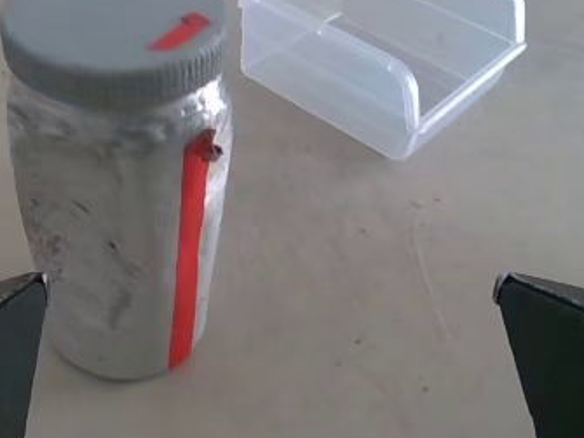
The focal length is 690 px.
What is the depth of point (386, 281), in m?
0.23
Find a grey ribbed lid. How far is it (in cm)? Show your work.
Location: (91, 28)
Edges: (2, 35), (224, 35)
Apparent size = 224 - 2 = 222 px
True size ≈ 4.5 cm
Distance from the camera = focal length × true size / apparent size = 690 × 4.5 / 222 = 14.0 cm
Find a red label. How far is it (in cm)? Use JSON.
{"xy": [196, 23], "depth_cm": 14.4}
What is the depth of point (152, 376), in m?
0.20
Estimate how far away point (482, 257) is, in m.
0.25
